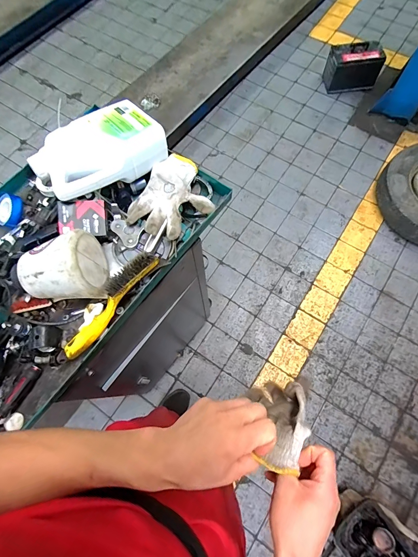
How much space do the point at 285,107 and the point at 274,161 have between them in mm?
461

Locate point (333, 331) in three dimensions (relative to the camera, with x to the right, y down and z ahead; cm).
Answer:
(61.5, 26.1, 148.3)

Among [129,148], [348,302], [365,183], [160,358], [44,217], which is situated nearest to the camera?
[129,148]

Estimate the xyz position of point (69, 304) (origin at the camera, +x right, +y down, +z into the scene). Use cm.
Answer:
(-29.6, 5.4, 63.4)

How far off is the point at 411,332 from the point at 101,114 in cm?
160.0

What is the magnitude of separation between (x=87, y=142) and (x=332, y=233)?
4.635ft

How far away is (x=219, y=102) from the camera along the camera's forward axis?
1.982m

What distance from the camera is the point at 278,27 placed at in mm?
2091

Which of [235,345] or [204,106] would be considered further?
[204,106]

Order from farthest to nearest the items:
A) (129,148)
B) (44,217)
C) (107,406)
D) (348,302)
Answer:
(348,302) > (107,406) > (44,217) > (129,148)

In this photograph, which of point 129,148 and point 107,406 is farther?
point 107,406

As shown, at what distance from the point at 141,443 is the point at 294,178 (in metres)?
1.749

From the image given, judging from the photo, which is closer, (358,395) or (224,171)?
(358,395)

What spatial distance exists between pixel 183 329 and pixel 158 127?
82.3 cm

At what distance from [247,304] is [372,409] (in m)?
0.736

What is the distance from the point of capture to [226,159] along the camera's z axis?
1869 mm

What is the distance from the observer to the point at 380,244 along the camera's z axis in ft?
5.356

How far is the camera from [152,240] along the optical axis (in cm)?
63.1

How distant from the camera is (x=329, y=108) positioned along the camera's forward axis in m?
1.958

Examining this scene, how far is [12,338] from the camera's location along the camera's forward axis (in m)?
0.602

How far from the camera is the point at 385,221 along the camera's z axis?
1.649m

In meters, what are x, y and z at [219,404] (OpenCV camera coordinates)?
(0.013, 0.152, 0.362)

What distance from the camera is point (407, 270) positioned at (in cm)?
158.0
